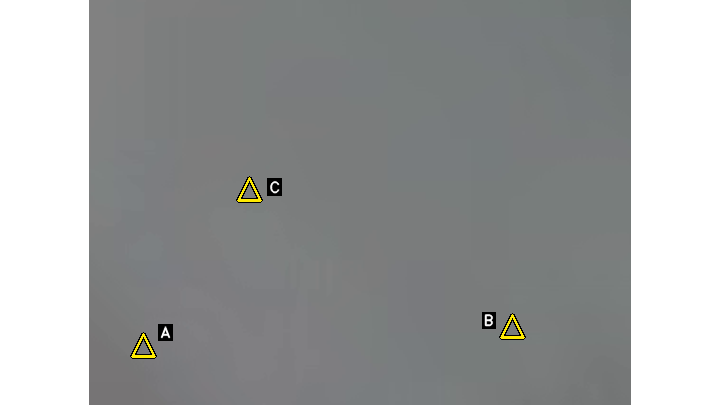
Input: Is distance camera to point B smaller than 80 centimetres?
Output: yes
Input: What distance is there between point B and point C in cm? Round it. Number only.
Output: 16
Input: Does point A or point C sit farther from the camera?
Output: point C
